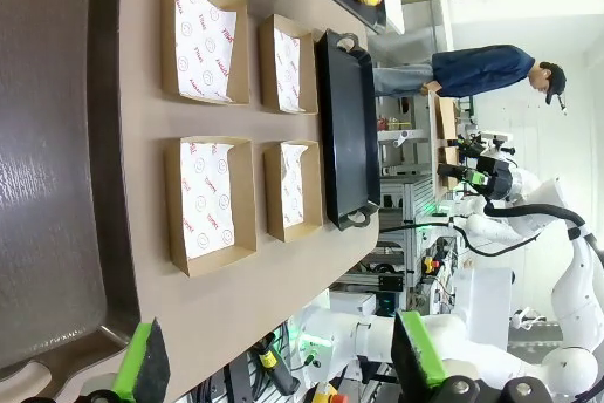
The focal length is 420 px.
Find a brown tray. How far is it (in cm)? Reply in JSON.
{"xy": [26, 267], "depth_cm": 28.9}
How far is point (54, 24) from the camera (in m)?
0.309
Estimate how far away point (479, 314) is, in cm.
248.1
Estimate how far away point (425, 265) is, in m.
2.645
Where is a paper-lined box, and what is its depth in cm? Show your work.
Pixel: (283, 224)
Edge pixels: (290, 141), (296, 238)
Apparent span = √((296 - 290)² + (238 - 141)²) = 97 px
Physical span ≈ 15.4 cm
Distance from the camera = focal length · physical span / apparent span = 420 · 15.4 / 97 = 66.7 cm
